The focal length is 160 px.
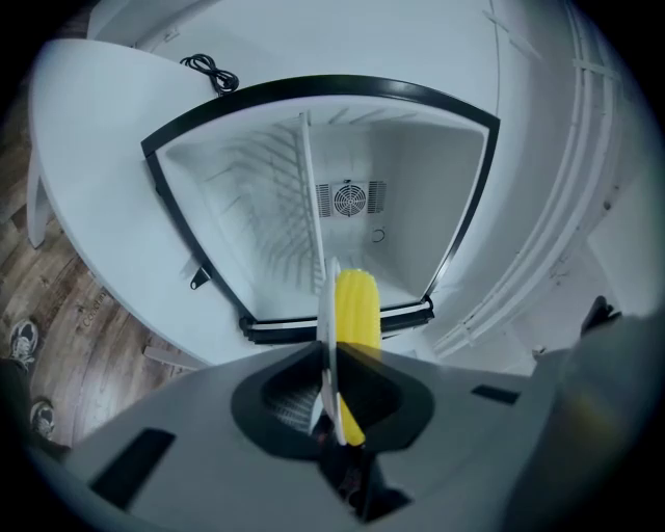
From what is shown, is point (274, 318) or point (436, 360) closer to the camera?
point (274, 318)

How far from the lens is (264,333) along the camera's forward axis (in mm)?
341

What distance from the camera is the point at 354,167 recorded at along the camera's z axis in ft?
1.076

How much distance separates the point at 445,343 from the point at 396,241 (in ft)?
9.245

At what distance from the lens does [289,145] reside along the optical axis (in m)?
0.277

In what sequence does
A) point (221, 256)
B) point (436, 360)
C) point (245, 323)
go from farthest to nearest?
point (436, 360)
point (245, 323)
point (221, 256)

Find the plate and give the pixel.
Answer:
(328,311)

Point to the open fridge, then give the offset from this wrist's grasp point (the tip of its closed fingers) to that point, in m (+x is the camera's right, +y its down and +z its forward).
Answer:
[406, 207], offset (0.174, -0.201, 0.244)

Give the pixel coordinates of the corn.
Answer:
(357,307)

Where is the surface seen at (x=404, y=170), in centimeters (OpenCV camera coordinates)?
(17.1, -23.0, 32.2)

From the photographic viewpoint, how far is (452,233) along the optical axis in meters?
0.231

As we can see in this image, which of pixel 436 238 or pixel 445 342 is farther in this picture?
pixel 445 342

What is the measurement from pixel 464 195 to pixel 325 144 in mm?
286

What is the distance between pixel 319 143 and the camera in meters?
0.285

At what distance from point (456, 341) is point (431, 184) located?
2.721 m

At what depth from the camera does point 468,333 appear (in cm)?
167.1

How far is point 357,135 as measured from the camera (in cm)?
27.8

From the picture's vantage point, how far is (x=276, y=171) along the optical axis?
313mm

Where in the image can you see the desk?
(94, 167)

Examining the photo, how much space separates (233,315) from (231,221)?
0.686ft

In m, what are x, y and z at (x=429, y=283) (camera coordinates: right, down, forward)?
(0.216, 0.037, 0.318)
